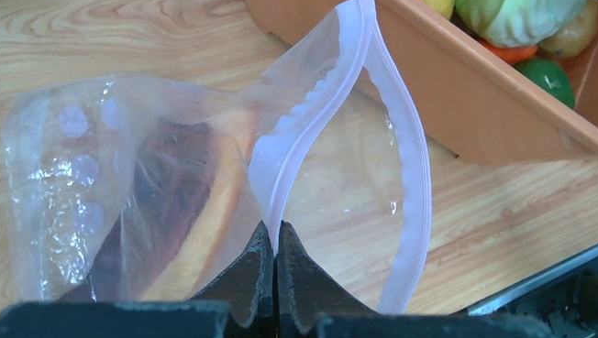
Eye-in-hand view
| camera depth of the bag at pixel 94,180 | 30.4 cm |
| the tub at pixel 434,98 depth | 32.6 cm |
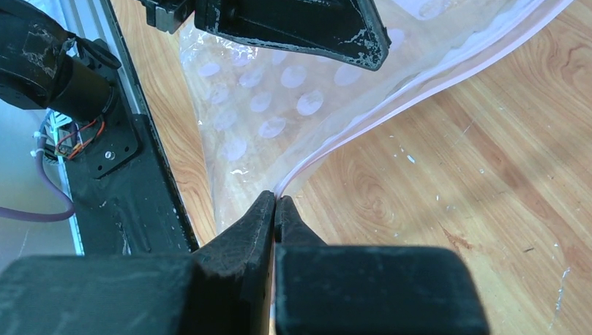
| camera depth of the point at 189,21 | 38.6 cm |
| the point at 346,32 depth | 13.8 cm |
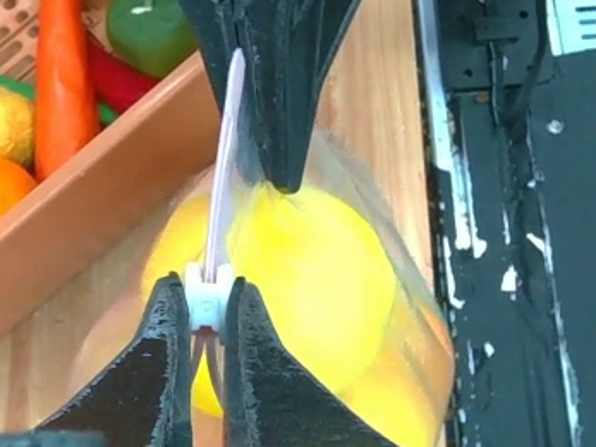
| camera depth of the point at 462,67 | 50.6 cm |
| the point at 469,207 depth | 48.8 cm |
